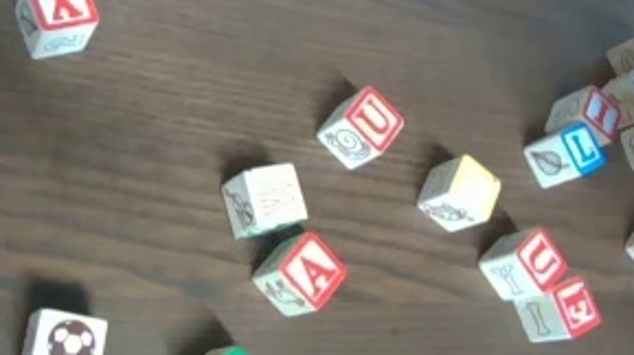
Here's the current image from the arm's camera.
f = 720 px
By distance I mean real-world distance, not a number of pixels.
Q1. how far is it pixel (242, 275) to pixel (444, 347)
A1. 5.3 inches

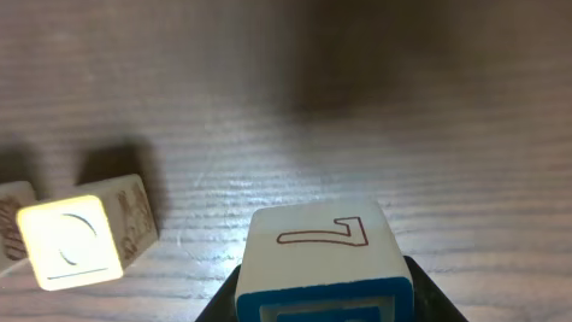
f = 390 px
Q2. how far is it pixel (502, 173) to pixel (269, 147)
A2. 3.7 inches

